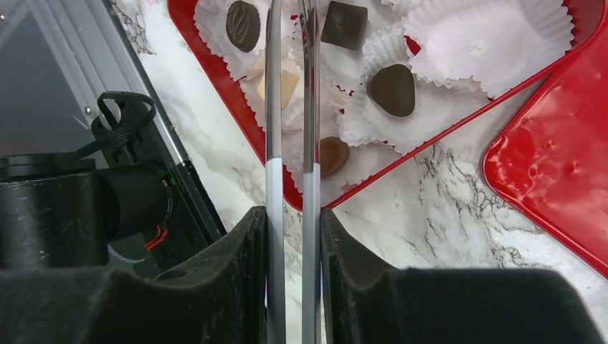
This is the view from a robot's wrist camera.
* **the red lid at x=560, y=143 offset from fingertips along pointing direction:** 5.2 centimeters.
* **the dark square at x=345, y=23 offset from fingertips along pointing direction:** 12.8 centimeters.
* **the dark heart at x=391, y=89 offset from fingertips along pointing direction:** 8.9 centimeters.
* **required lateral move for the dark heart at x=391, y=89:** Right.
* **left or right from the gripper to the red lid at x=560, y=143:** Right.
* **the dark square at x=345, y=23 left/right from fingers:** 3.2 centimeters right.
